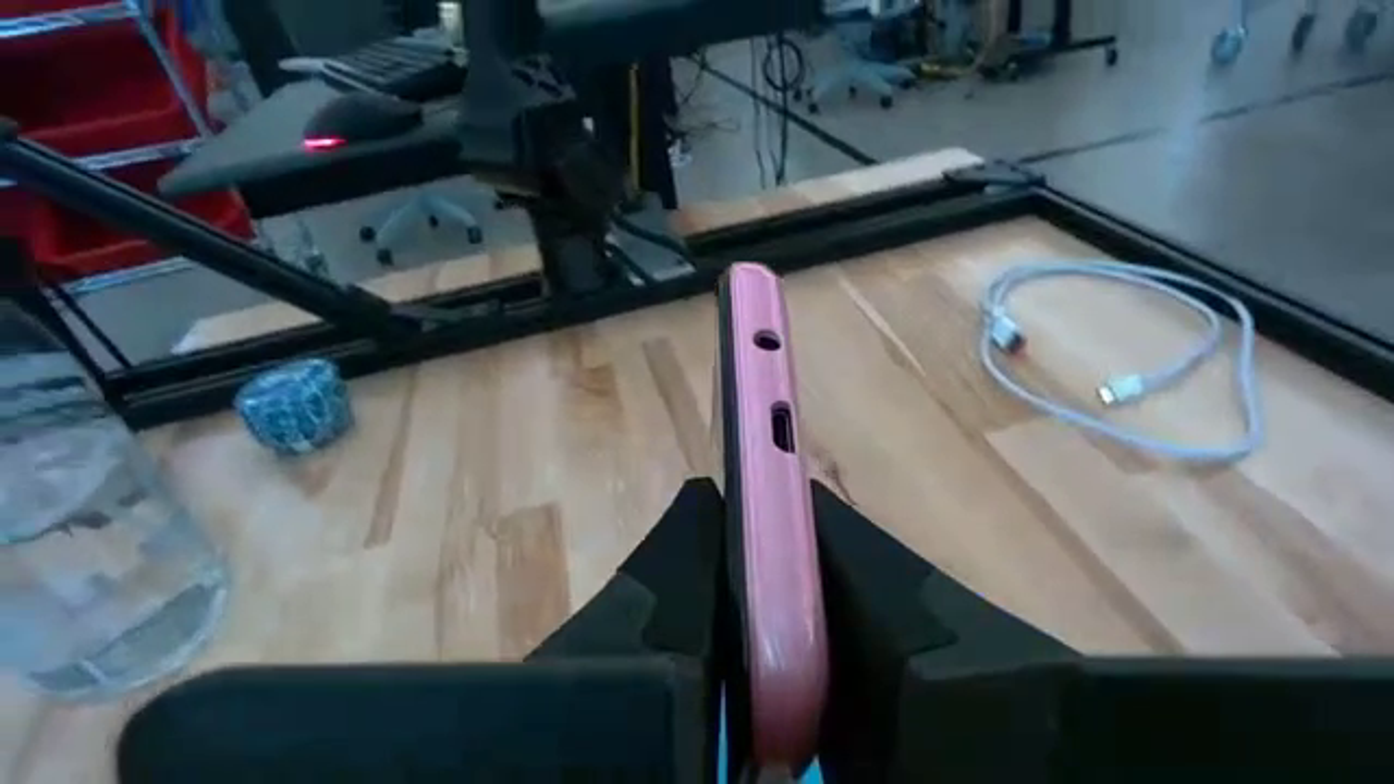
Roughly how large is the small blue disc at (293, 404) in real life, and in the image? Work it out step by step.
True span ≈ 5.8 cm
Opposite edges: (277, 365), (311, 448)
Apparent span = √((311 − 277)² + (448 − 365)²) = 90 px
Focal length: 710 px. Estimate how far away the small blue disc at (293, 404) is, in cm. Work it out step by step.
Depth = focal length × true span / apparent span = 710 × 5.8 / 90 = 45.8 cm
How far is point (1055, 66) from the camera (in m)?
4.092
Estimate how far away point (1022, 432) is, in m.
0.363
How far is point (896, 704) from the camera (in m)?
0.060
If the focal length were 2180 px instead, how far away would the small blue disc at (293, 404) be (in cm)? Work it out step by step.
Depth = focal length × true span / apparent span = 2180 × 5.8 / 90 = 140.5 cm
